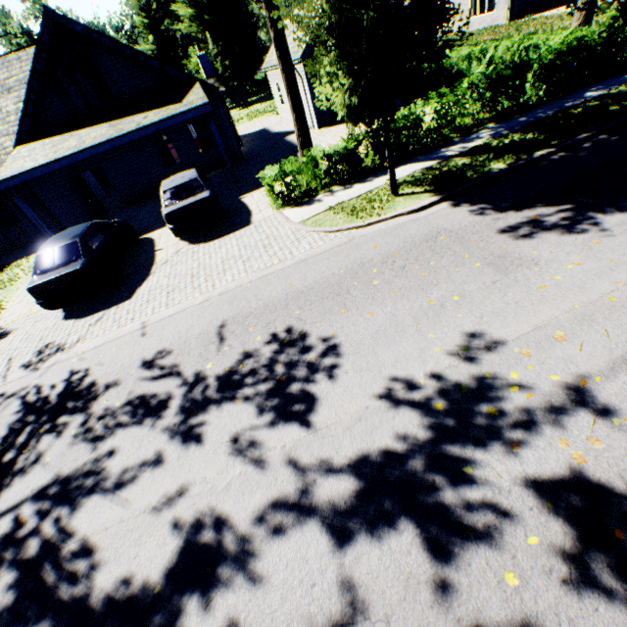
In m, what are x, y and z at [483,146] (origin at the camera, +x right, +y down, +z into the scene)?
(5.13, -5.04, 9.45)

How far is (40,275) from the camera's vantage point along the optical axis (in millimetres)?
8547

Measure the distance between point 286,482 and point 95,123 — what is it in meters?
17.7

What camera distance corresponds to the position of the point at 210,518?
147 inches

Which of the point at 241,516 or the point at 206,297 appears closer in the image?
the point at 241,516

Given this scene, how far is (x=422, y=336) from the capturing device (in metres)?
4.87

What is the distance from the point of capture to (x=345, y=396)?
4461 millimetres

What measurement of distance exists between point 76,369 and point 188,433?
392 cm

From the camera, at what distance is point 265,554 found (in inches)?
130

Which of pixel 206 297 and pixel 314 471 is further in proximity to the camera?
pixel 206 297

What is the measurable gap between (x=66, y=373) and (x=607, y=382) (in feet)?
30.8

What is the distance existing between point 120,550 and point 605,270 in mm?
7745

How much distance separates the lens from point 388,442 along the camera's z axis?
381 centimetres

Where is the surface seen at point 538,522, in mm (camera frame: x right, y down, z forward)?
(2076, 1931, 2895)

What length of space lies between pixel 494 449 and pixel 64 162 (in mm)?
16605

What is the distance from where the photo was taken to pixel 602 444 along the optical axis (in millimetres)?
3203

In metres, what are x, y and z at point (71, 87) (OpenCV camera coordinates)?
(-11.15, -10.39, 14.42)

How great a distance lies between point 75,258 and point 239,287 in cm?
502

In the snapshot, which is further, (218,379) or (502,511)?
(218,379)

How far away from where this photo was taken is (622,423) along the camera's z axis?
129 inches

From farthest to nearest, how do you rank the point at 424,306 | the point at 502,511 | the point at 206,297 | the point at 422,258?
the point at 206,297 → the point at 422,258 → the point at 424,306 → the point at 502,511

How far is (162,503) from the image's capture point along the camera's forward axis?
4039 mm

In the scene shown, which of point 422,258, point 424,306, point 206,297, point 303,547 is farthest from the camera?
point 206,297
